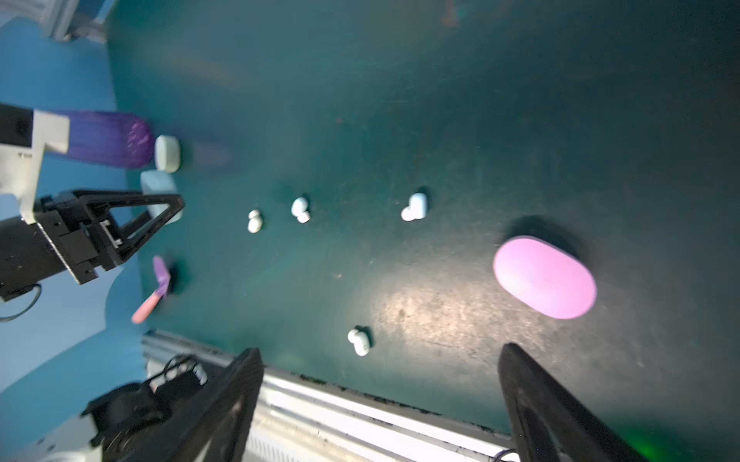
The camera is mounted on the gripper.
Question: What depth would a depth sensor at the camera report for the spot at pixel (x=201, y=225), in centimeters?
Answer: approximately 44.1 cm

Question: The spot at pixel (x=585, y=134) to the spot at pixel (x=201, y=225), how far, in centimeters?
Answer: approximately 51.2 cm

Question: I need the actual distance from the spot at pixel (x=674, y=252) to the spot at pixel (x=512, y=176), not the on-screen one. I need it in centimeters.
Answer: approximately 9.9 cm

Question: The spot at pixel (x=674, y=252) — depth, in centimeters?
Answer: approximately 15.5 cm

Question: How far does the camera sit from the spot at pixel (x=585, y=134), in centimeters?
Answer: approximately 17.2 cm

